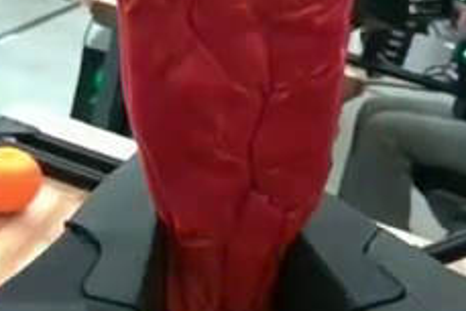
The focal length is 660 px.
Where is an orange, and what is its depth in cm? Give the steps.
Pixel: (7, 177)
Opposite edges: (5, 147), (5, 212)
Span in the image = 212 − 147 = 65 px
Real span ≈ 7.0 cm
Depth = focal length × real span / span in the image = 660 × 7.0 / 65 = 71.1 cm
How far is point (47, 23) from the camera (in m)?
4.23
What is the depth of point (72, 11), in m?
4.59
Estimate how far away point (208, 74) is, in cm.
7.1
